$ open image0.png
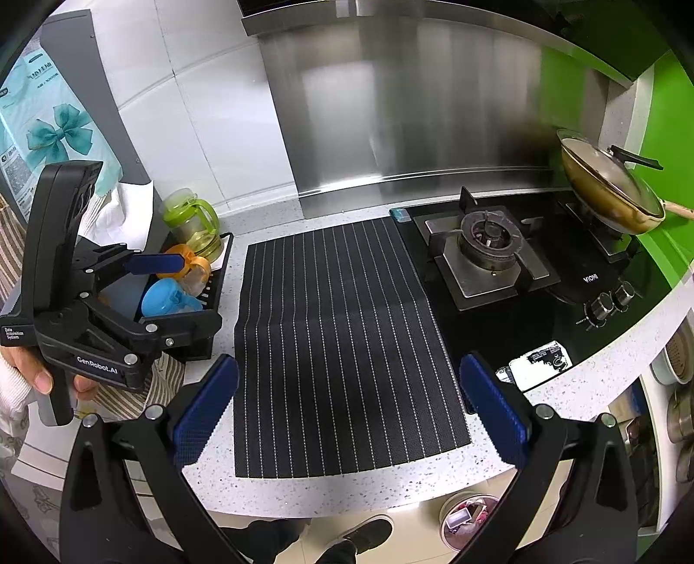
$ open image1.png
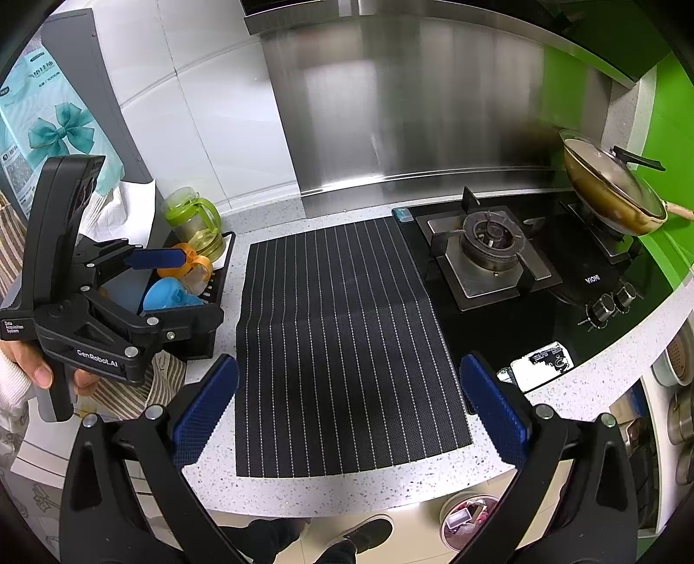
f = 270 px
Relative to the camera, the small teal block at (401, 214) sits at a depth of 524 mm.
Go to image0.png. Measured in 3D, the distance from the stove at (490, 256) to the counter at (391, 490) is 366 mm.
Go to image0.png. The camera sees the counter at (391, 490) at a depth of 237 mm.
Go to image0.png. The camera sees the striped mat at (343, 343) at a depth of 372 mm.
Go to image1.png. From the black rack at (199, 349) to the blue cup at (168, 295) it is 102 mm.
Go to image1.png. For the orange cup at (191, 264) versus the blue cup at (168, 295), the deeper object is the orange cup.
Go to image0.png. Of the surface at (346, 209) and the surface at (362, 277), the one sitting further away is the surface at (346, 209).
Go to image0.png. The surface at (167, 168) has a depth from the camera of 419 mm.
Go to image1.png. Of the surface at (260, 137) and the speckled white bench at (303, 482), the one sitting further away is the surface at (260, 137).
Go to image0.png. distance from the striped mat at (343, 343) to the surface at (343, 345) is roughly 3 mm
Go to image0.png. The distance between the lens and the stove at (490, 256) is 383 mm.
